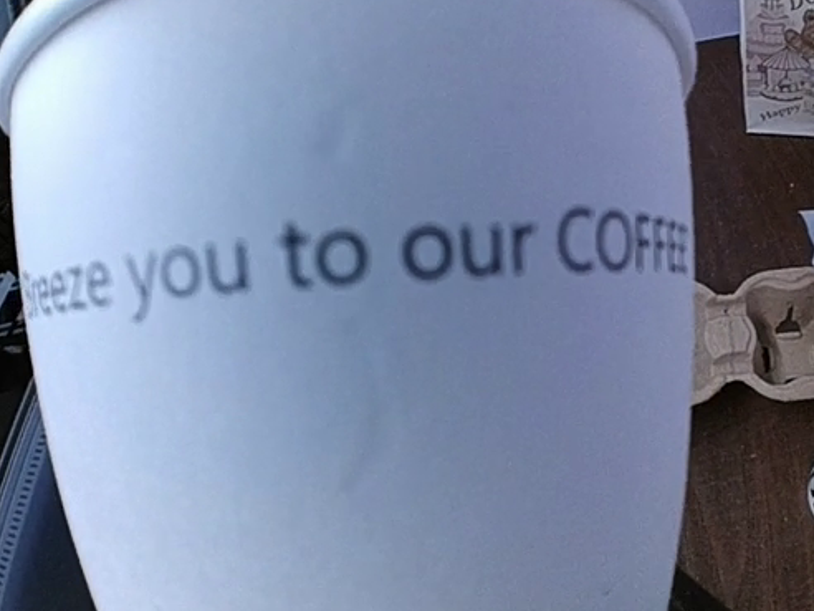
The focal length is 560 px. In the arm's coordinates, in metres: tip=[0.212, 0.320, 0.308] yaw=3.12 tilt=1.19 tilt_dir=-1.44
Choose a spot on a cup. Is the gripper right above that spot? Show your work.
Cup: pixel (353, 196)
Where the gripper would land: (401, 566)
Offset right in the image ≈ 0.024 m (measured parallel to the ground, though from here the point appears left of the landing spot)
Offset up in the image ≈ 0.009 m
Image right, in the arm's axes = (cos(yaw), sin(yaw)) = (cos(3.12), sin(3.12)) = (-1.000, 0.022)
Image up, in the arm's axes = (-sin(yaw), cos(yaw)) = (-0.022, -1.000)
Move = offset right * image right + offset up * image up = 0.024 * (-1.000, 0.022) + 0.009 * (-0.022, -1.000) = (-0.024, -0.008) m
New position = tip + move = (0.212, 0.320) + (-0.024, -0.008) = (0.188, 0.312) m
Distance to move = sqrt((-0.024)^2 + (-0.008)^2) = 0.025 m
Lined up (within 0.02 m)? 0.025 >= 0.02, so no
